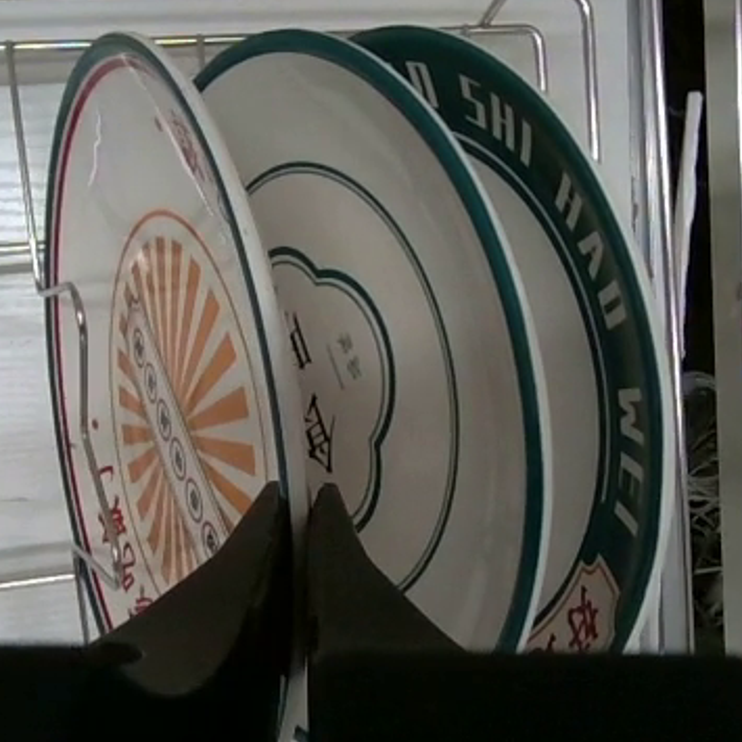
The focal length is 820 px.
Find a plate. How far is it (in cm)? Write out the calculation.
Position in the image: (586, 285)
Edge pixels: (469, 42), (638, 633)
Size in pixels = sqrt((638 - 469)^2 + (633 - 42)^2) = 615 px
True size ≈ 11.9 cm
Depth = focal length * true size / size in pixels = 820 * 11.9 / 615 = 15.9 cm
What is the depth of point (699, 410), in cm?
34.0
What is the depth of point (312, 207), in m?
0.188
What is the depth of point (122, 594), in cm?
25.1
